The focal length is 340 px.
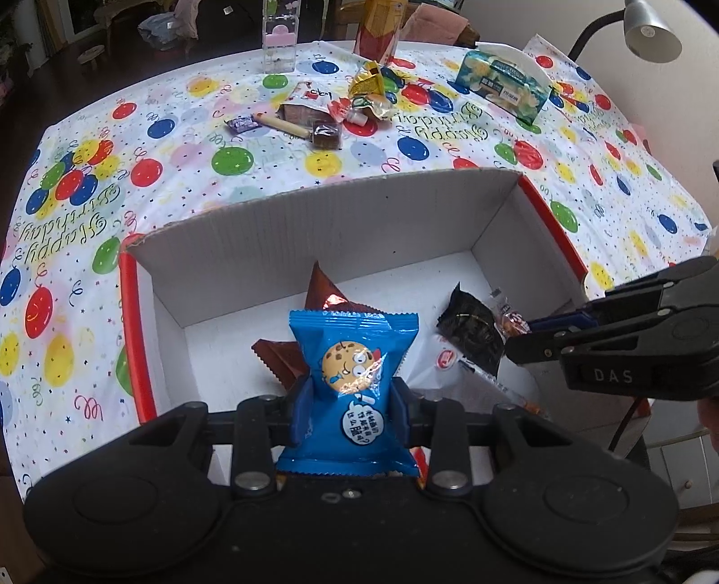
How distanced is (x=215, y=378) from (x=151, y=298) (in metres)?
0.09

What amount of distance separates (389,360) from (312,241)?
10.3cm

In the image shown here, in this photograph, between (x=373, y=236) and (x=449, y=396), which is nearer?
(x=449, y=396)

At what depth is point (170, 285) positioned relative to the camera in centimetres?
19.1

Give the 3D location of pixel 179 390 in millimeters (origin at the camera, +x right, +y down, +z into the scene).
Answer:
(-104, 51, 177)

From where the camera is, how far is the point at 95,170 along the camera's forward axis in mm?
296

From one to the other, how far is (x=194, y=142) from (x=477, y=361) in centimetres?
38.0

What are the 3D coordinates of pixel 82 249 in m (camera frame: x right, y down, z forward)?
(-0.271, -0.056, 0.251)

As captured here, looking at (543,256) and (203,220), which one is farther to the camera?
(543,256)

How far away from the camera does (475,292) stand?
29.8 cm

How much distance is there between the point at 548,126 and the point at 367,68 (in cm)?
35.7

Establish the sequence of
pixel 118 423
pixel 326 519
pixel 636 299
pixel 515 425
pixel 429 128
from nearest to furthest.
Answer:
pixel 326 519 < pixel 515 425 < pixel 636 299 < pixel 118 423 < pixel 429 128

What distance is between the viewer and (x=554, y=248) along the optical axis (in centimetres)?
21.2

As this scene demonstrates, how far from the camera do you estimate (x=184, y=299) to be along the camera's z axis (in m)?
0.21

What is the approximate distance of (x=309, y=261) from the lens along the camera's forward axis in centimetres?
23.6

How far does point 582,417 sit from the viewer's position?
212 millimetres

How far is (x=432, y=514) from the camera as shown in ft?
0.17

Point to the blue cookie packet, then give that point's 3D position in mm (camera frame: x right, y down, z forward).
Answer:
(352, 382), at (0, 35, 147)

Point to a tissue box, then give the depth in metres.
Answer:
[503,84], 0.437 metres
